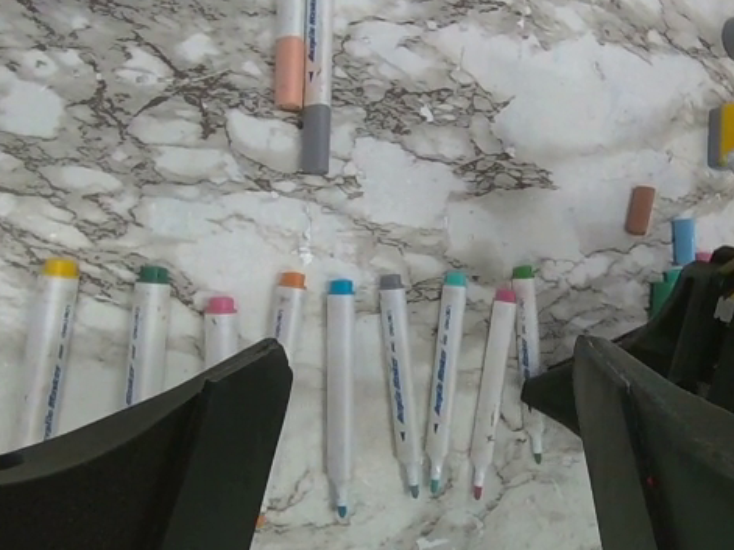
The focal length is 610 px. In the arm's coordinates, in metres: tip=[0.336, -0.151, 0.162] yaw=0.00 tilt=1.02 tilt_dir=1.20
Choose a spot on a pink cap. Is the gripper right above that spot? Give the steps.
Pink cap: at (223, 304)
Spot straight below the gripper: (275, 329)
Error right in the image: about -0.023 m
Error up in the image: about 0.011 m
Image right, in the arm's axes = (cos(yaw), sin(yaw)) = (cos(0.00), sin(0.00)) = (1.000, 0.000)
Image up, in the arm's axes = (-sin(yaw), cos(yaw)) = (0.000, 1.000)
Move = error right * image right + error up * image up = -0.023 * (1.000, 0.000) + 0.011 * (0.000, 1.000) = (-0.023, 0.011) m
Goal = tip + move = (0.336, -0.151) + (-0.023, 0.011) = (0.313, -0.140) m
Length of the move = sqrt((-0.023)^2 + 0.011^2) = 0.025 m
Lined up (within 0.02 m)? 0.025 >= 0.02, so no
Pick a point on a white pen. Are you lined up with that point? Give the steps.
White pen: at (504, 309)
Spot straight below the gripper: (275, 329)
Error right in the image: about 0.120 m
Error up in the image: about 0.008 m
Image right, in the arm's axes = (cos(yaw), sin(yaw)) = (cos(0.00), sin(0.00)) = (1.000, 0.000)
Image up, in the arm's axes = (-sin(yaw), cos(yaw)) = (0.000, 1.000)
Move = error right * image right + error up * image up = 0.120 * (1.000, 0.000) + 0.008 * (0.000, 1.000) = (0.120, 0.008) m
Goal = tip + move = (0.336, -0.151) + (0.120, 0.008) = (0.456, -0.143) m
Length of the move = sqrt(0.120^2 + 0.008^2) = 0.120 m
Lined up (within 0.02 m)? 0.120 >= 0.02, so no
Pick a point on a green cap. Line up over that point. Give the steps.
Green cap: at (150, 273)
Spot straight below the gripper: (275, 329)
Error right in the image: about -0.052 m
Error up in the image: about 0.024 m
Image right, in the arm's axes = (cos(yaw), sin(yaw)) = (cos(0.00), sin(0.00)) = (1.000, 0.000)
Image up, in the arm's axes = (-sin(yaw), cos(yaw)) = (0.000, 1.000)
Move = error right * image right + error up * image up = -0.052 * (1.000, 0.000) + 0.024 * (0.000, 1.000) = (-0.052, 0.024) m
Goal = tip + move = (0.336, -0.151) + (-0.052, 0.024) = (0.284, -0.127) m
Length of the move = sqrt((-0.052)^2 + 0.024^2) = 0.057 m
Lined up before moving (within 0.02 m)? 0.057 >= 0.02, so no
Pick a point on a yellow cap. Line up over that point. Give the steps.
Yellow cap: at (56, 267)
Spot straight below the gripper: (275, 329)
Error right in the image: about -0.083 m
Error up in the image: about 0.025 m
Image right, in the arm's axes = (cos(yaw), sin(yaw)) = (cos(0.00), sin(0.00)) = (1.000, 0.000)
Image up, in the arm's axes = (-sin(yaw), cos(yaw)) = (0.000, 1.000)
Move = error right * image right + error up * image up = -0.083 * (1.000, 0.000) + 0.025 * (0.000, 1.000) = (-0.083, 0.025) m
Goal = tip + move = (0.336, -0.151) + (-0.083, 0.025) = (0.253, -0.126) m
Length of the move = sqrt((-0.083)^2 + 0.025^2) = 0.087 m
Lined up before moving (within 0.02 m)? 0.087 >= 0.02, so no
